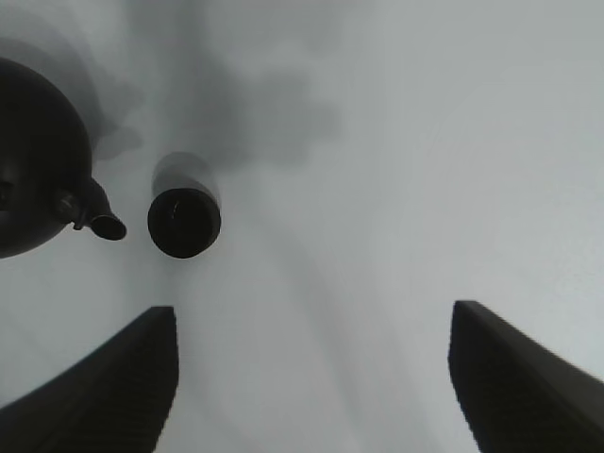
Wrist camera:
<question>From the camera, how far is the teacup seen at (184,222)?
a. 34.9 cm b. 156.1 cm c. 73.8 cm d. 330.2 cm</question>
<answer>a. 34.9 cm</answer>
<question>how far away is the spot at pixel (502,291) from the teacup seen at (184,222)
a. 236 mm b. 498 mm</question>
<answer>a. 236 mm</answer>
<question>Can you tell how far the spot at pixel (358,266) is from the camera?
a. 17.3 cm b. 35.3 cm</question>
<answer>b. 35.3 cm</answer>
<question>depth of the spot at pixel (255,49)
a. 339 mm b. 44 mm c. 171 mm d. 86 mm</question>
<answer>a. 339 mm</answer>
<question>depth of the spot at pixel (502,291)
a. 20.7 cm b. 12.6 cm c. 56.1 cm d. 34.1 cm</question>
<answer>d. 34.1 cm</answer>
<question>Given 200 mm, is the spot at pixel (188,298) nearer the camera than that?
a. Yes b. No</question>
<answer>b. No</answer>
